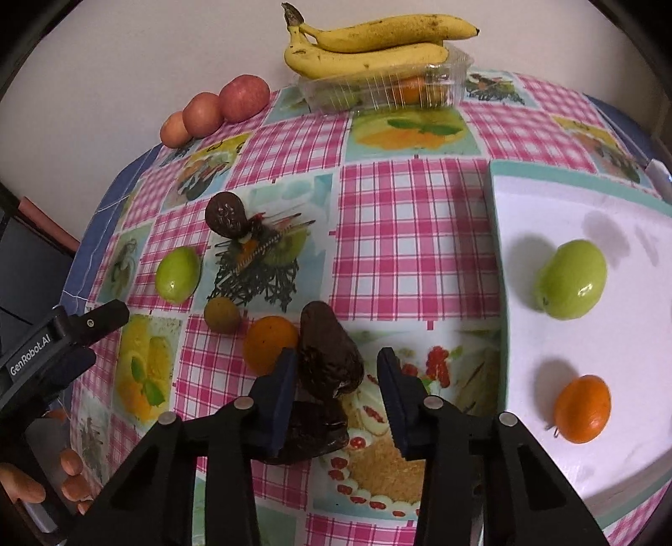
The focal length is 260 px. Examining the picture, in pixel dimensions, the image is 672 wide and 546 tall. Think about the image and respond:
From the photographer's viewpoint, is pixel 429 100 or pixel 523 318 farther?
pixel 429 100

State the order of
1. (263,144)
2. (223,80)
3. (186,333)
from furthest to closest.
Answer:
1. (223,80)
2. (263,144)
3. (186,333)

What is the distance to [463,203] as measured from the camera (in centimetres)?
15.3

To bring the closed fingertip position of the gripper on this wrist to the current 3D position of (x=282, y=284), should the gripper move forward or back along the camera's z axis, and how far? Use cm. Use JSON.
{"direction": "forward", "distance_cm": 4.5}

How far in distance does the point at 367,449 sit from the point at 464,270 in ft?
0.385

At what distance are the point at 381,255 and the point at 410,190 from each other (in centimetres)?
5.4

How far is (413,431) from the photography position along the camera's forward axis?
0.222 ft

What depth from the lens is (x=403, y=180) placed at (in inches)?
6.78

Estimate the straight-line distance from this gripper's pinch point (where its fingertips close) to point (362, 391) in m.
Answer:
0.025

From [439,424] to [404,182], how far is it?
0.526 ft

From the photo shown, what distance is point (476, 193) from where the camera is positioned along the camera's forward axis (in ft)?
0.496

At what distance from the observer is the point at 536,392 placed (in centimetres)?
9.9

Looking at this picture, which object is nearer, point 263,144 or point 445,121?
point 445,121

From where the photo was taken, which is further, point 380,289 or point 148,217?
point 148,217

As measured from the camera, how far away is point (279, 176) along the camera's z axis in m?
0.212

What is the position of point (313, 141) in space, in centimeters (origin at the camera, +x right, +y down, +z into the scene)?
(-2.1, -14.2, 22.1)

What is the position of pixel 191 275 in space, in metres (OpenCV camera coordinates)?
(-0.114, -0.010, 0.183)

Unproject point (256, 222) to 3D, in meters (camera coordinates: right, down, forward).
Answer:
(-0.065, -0.054, 0.203)

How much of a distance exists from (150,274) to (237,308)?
5.93 inches

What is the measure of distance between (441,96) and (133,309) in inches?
15.49

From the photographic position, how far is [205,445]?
6.2 cm

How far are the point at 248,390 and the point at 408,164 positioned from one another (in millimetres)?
199

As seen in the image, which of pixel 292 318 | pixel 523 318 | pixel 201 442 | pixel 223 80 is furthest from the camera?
pixel 223 80

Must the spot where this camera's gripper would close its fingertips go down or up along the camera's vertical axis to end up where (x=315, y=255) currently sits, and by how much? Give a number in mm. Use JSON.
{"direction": "up", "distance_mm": 59}

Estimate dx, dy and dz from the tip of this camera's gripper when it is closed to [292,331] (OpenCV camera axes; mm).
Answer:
(-23, -14, 4)

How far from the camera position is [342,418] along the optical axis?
11.9 centimetres

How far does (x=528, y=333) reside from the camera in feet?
0.366
